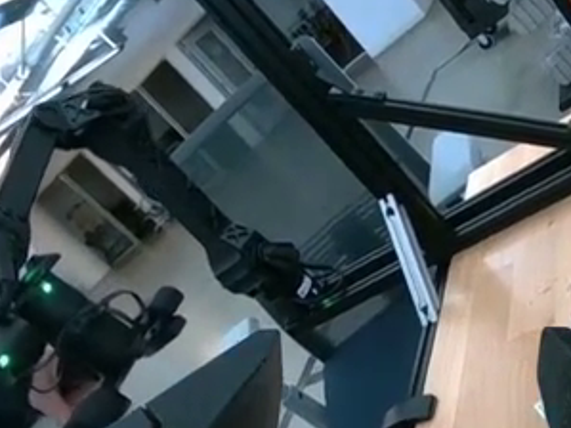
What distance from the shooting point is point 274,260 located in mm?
848

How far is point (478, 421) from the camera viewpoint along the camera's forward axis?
0.47 meters

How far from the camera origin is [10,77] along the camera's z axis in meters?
5.14

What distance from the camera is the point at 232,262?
2.736 feet

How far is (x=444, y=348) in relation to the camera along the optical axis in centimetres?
58.4

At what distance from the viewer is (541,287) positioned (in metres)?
0.54

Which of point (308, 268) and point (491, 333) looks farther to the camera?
point (308, 268)

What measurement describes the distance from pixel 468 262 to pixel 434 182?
1.301 feet

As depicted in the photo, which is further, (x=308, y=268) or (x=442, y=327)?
(x=308, y=268)

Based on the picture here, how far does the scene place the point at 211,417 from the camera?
71mm

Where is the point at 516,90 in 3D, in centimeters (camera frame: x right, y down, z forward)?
(124.6, -66.2, 324.5)

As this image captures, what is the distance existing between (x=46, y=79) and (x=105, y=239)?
1.34 metres

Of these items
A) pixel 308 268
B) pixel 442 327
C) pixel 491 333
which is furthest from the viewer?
pixel 308 268

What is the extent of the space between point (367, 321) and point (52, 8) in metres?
4.46

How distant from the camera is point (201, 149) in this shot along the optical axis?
136.9 centimetres

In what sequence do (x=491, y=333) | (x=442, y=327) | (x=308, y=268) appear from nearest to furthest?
(x=491, y=333) < (x=442, y=327) < (x=308, y=268)

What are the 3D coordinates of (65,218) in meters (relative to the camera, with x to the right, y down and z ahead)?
(-1.696, 0.044, 5.027)

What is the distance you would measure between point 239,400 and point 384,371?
117.3 centimetres

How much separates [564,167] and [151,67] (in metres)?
4.71

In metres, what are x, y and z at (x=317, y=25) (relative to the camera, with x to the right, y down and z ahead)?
(0.291, -1.586, 5.310)

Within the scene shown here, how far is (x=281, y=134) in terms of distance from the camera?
135.5 centimetres

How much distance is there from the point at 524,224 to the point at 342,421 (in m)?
0.67
